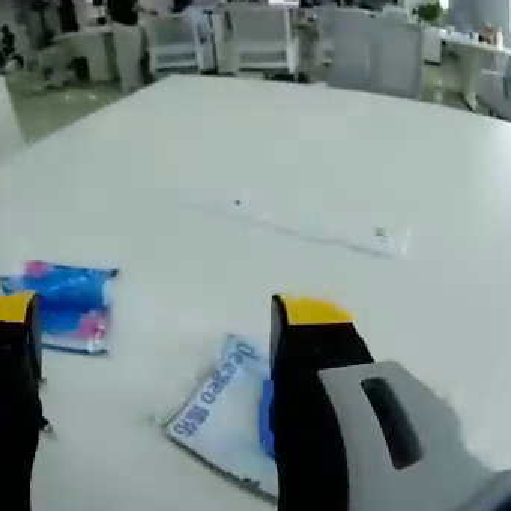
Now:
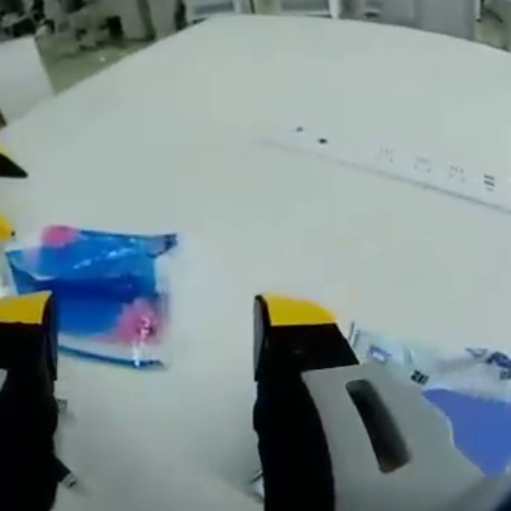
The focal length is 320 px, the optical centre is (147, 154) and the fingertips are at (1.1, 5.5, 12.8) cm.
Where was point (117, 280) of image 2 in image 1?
[78, 298]
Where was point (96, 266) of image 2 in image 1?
[64, 290]
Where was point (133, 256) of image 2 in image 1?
[88, 282]
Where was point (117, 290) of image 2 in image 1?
[77, 304]
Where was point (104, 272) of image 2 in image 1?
[69, 294]
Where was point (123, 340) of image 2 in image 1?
[82, 336]
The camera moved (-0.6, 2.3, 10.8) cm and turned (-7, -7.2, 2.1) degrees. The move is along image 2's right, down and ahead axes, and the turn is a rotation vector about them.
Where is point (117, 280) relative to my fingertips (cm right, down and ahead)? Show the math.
Match in image 1: (78, 298)
Lens distortion: too large to triangulate
Depth ≈ 19.1 cm
Right of the camera ≈ -1.9 cm
Down from the camera ≈ 8.0 cm
Offset = (right, down, depth) - fingertips = (-1.9, 8.0, 19.1) - (1.1, 5.5, 12.8) = (-3.0, 2.5, 6.3) cm
Between the fingers? no
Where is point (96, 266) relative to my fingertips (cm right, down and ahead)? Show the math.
Match in image 1: (64, 290)
Lens distortion: too large to triangulate
Depth ≈ 23.2 cm
Right of the camera ≈ -3.9 cm
Down from the camera ≈ 8.6 cm
Offset = (right, down, depth) - fingertips = (-3.9, 8.6, 23.2) - (1.1, 5.5, 12.8) = (-5.0, 3.1, 10.4) cm
Between the fingers? no
